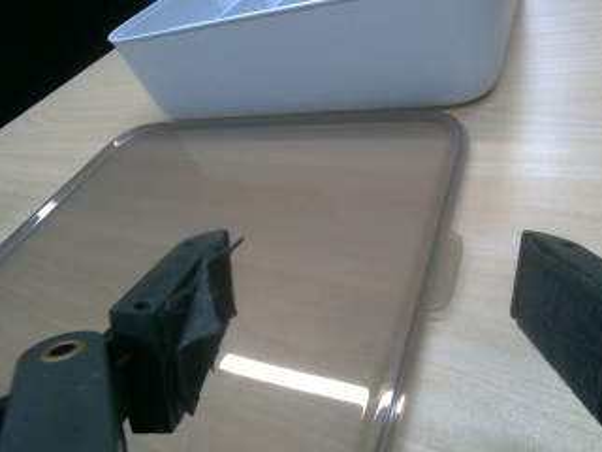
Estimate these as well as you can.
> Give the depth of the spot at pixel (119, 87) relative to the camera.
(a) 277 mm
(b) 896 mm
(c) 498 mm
c
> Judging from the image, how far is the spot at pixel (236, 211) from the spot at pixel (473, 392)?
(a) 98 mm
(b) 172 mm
b
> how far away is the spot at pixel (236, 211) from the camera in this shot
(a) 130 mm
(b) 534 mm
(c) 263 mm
c
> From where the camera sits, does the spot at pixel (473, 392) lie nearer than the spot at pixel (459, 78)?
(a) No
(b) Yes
b
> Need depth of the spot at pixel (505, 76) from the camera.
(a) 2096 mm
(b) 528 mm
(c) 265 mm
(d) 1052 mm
c
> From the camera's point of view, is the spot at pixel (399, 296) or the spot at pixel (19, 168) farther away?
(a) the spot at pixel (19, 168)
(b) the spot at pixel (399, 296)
a
